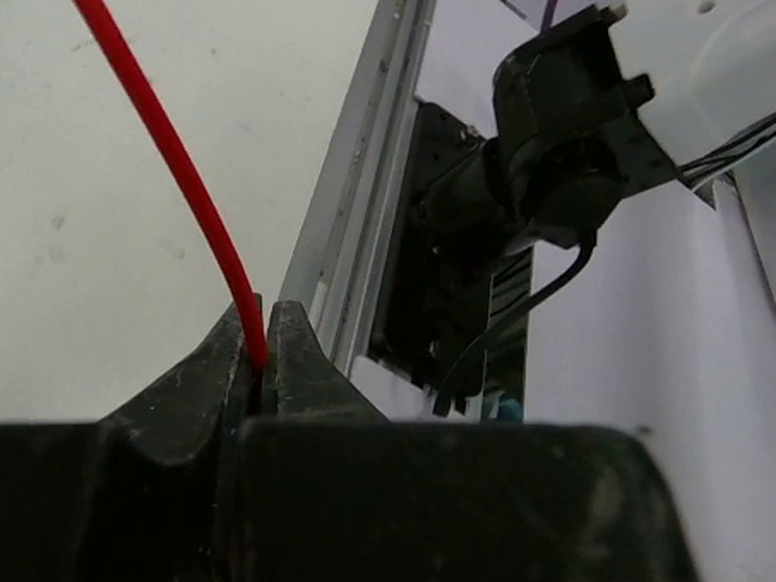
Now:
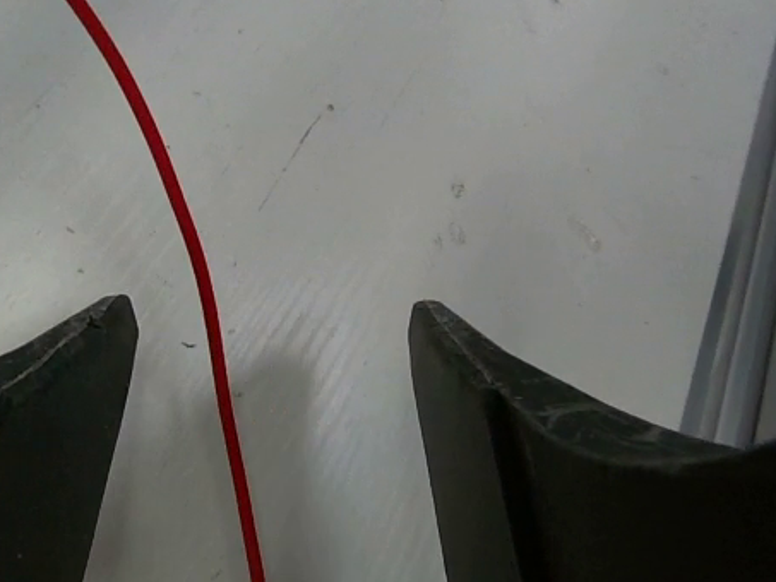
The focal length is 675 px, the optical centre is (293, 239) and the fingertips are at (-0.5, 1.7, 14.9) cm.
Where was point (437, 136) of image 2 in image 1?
[42, 184]
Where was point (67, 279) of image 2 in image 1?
out of view
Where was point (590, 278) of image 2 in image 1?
[174, 278]
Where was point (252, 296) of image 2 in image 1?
out of view
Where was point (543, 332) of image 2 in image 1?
[131, 321]
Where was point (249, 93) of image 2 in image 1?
out of view
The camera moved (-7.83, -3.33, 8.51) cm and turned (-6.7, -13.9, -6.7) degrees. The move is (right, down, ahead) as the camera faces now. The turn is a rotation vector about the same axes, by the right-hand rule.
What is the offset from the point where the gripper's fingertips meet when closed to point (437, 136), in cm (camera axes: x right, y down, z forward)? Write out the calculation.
In image 1: (42, 184)
Lens distortion: small
Without the rotation = (42, 184) rotated by (6.7, 13.9, 6.7) degrees = (225, 90)
Disparity in x = 225 - 437 = -212 px
Pixels from centre = 225 - 293 = -68 px
Depth = (focal length * move right - pixels from centre * move ahead) / disparity = (675 * (-7.83) - (-68) * 8.51) / (-212) = (-5285.25 - (-578.68)) / (-212) = -4706.57 / (-212) = 22.2 cm
Right of the camera = (x - centre x) * depth / focal length = (437 - 293) * 22.2 / 675 = 4.7 cm
Down from the camera = (y - centre y) * depth / focal length = (136 - 239) * 22.2 / 675 = -3.4 cm
From the fingertips = (right, down, depth) - fingertips = (4.7, -3.4, 22.2) - (-0.5, 1.7, 14.9) = (5.2, -5.1, 7.3) cm
If I closed now, would that point be between the fingertips? no
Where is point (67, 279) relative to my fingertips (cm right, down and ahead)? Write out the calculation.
In image 1: out of view, so can't triangulate
Depth ≈ 16.3 cm
Right of the camera = (x - centre x) * depth / focal length = (67 - 293) * 16.3 / 675 = -5.5 cm
Down from the camera = (y - centre y) * depth / focal length = (279 - 239) * 16.3 / 675 = 1.0 cm
From the fingertips = (right, down, depth) - fingertips = (-5.5, 1.0, 16.3) - (-0.5, 1.7, 14.9) = (-5.0, -0.7, 1.4) cm
If I closed now, would that point be between the fingertips? maybe
